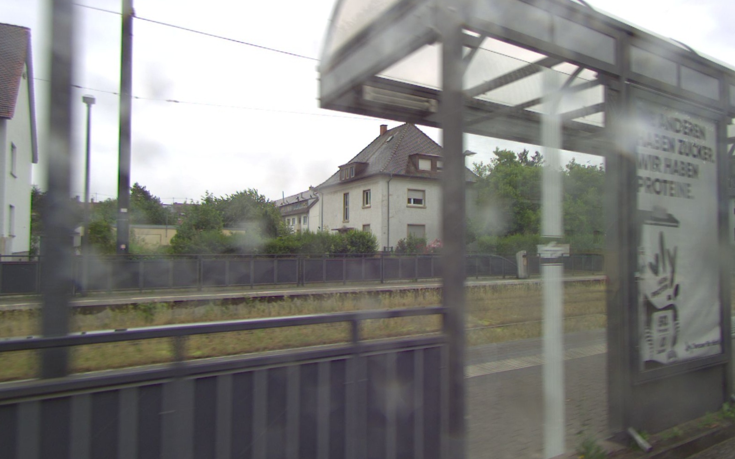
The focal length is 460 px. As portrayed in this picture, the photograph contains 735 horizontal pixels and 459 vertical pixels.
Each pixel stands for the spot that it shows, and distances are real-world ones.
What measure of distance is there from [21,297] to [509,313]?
10.2 metres

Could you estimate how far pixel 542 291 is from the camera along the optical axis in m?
14.6

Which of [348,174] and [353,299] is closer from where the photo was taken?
[353,299]

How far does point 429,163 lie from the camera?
4007 cm

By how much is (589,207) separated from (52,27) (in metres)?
35.9

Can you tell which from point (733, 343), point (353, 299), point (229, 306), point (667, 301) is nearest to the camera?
point (667, 301)

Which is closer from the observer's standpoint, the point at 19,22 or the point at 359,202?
the point at 19,22

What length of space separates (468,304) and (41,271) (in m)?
9.96

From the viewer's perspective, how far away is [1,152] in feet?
61.9

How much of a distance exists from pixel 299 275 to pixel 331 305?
302cm

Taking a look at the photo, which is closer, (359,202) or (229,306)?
(229,306)

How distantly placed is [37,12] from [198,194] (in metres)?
19.5

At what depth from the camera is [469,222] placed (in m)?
36.7

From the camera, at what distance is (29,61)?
1.37 metres

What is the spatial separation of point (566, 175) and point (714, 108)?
111 feet

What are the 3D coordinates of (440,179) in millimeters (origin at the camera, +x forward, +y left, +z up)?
(40018, -6394, 4168)

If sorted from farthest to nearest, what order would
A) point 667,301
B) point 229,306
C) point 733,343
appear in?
point 229,306 → point 733,343 → point 667,301

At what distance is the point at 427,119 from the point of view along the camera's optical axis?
400cm

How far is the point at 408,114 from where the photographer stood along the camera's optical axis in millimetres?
4021

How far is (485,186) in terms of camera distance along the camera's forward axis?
37.3m

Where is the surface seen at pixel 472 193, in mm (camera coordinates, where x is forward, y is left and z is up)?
(42056, -9587, 3117)

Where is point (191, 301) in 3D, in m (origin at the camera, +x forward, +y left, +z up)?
(9.71, 3.77, -1.48)

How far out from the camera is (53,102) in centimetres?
145
